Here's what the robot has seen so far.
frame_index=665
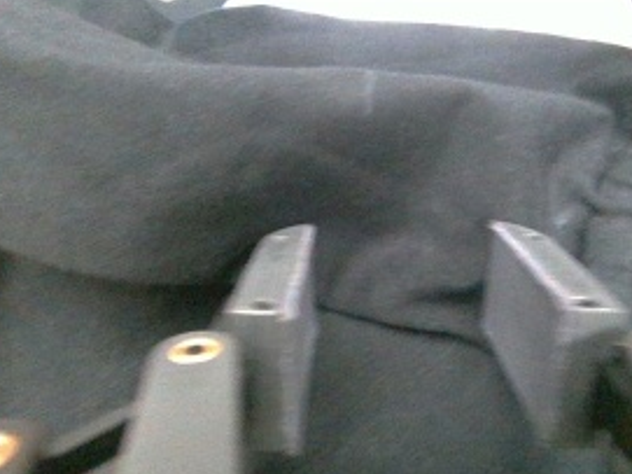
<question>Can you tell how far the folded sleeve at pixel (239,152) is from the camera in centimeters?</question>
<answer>10.0 cm</answer>
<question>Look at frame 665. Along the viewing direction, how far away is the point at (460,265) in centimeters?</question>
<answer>9.8 cm</answer>
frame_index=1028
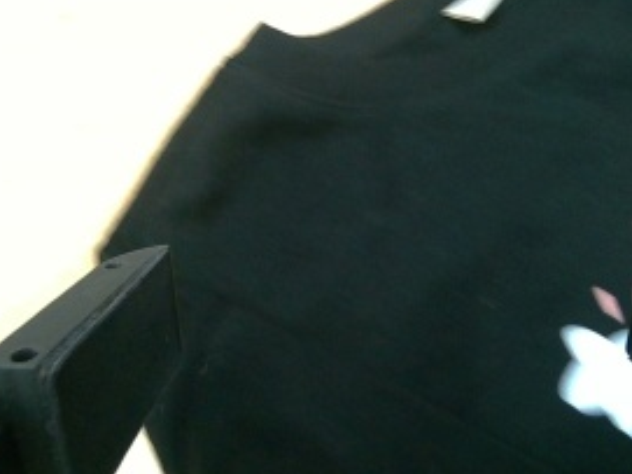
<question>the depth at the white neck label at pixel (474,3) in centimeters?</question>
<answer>17.8 cm</answer>
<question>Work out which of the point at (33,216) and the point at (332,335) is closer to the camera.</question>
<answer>The point at (332,335)</answer>
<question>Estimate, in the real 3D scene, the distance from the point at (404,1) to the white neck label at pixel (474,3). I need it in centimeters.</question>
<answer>2.5 cm</answer>
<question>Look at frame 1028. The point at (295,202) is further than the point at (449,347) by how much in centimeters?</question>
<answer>2.4 cm</answer>
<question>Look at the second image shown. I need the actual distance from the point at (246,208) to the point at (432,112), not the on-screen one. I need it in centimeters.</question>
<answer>6.7 cm</answer>
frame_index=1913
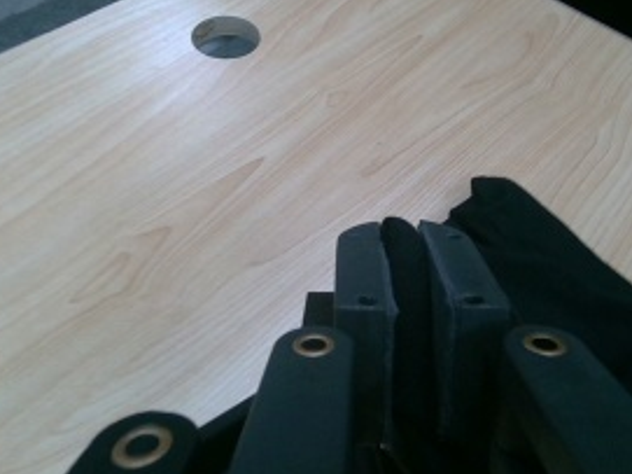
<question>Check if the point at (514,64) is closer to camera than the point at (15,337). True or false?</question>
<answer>False</answer>
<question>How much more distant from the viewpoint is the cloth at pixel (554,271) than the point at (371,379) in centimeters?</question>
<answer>16.6 cm</answer>
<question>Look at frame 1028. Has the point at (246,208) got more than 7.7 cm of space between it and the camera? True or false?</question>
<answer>True</answer>
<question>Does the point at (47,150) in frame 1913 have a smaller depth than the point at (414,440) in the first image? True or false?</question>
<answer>False</answer>
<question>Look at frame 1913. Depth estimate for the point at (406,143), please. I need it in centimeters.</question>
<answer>33.1 cm</answer>
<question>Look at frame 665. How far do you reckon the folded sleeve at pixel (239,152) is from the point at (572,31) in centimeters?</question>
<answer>11.4 cm</answer>
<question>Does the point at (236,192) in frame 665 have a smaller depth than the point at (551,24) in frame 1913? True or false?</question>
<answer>True</answer>
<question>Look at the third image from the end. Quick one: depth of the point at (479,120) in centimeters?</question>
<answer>11.0 cm</answer>
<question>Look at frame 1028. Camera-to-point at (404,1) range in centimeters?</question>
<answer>18.3 cm</answer>
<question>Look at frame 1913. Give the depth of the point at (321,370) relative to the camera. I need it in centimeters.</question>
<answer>6.8 cm</answer>
